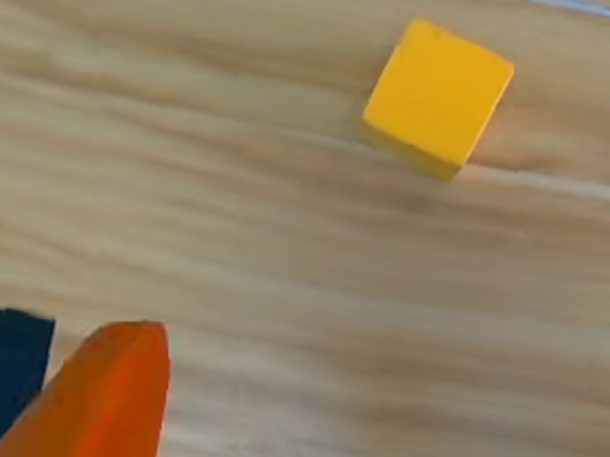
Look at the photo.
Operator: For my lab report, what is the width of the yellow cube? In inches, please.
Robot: 1.5
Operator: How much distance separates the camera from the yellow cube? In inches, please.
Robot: 11.1
